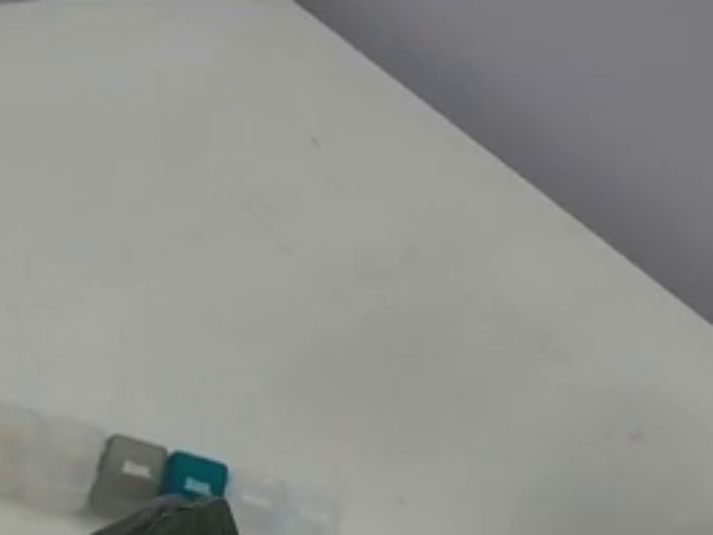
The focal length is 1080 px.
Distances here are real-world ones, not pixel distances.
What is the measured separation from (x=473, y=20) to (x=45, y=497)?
2.053 feet

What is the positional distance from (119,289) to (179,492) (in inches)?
6.48

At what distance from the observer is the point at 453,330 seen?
2.353 feet

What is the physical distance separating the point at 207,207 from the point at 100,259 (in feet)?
0.321

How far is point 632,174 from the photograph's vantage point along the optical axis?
919 mm

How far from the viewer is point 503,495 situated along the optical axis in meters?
0.610

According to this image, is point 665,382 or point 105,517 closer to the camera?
point 105,517

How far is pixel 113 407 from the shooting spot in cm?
56.1

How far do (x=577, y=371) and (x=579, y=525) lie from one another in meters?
0.146

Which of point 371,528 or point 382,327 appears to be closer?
point 371,528

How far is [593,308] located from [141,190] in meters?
0.335

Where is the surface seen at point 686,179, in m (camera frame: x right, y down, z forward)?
(0.278, -0.075, 0.891)

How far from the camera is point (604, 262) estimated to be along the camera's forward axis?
0.871 metres

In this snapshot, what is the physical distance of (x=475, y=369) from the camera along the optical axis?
694mm

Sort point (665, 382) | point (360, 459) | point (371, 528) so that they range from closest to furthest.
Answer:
1. point (371, 528)
2. point (360, 459)
3. point (665, 382)

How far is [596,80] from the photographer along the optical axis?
3.012ft

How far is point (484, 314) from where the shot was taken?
2.447ft

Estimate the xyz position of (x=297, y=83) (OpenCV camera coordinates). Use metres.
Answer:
(-0.044, -0.145, 0.899)

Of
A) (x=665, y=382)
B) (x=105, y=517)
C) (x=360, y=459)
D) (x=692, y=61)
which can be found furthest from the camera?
(x=692, y=61)

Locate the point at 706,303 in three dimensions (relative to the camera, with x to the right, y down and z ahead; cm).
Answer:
(30.3, 2.9, 90.6)

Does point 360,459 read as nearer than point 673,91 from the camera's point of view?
Yes

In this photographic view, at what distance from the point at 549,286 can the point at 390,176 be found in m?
0.149

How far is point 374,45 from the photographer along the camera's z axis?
104.0 cm
